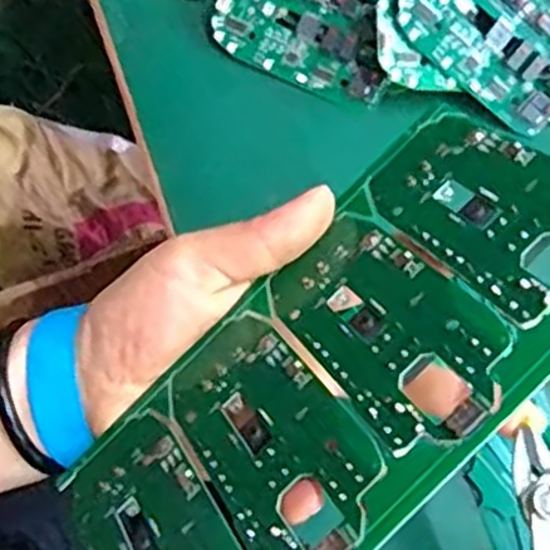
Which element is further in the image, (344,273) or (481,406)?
(344,273)

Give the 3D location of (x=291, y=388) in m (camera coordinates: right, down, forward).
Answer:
(0.005, 0.035, 0.247)

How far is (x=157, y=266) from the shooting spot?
0.28 meters

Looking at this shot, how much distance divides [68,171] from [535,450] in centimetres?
41.6

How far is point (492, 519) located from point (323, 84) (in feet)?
0.68

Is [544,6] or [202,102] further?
[202,102]

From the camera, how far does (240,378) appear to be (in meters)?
0.26

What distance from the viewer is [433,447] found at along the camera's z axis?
208mm

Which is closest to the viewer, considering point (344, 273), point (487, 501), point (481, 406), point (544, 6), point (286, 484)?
point (481, 406)

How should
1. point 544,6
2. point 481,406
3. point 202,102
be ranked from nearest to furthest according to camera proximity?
point 481,406
point 544,6
point 202,102

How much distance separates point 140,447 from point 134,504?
0.02 meters

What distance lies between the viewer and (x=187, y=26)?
0.39 m

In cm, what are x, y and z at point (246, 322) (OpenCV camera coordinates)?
(-1.0, 1.6, 27.7)

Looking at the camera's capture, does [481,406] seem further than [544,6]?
No

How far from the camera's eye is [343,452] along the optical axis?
223 mm

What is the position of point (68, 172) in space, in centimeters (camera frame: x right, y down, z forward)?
(-14.8, -7.3, 57.4)

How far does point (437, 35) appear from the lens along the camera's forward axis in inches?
13.82

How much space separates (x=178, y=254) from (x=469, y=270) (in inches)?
3.87

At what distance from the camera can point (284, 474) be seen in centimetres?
22.9

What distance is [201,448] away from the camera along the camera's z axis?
0.833ft

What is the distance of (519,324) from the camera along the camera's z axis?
0.21m

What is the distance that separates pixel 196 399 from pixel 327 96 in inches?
6.83

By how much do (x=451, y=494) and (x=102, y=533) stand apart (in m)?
0.14
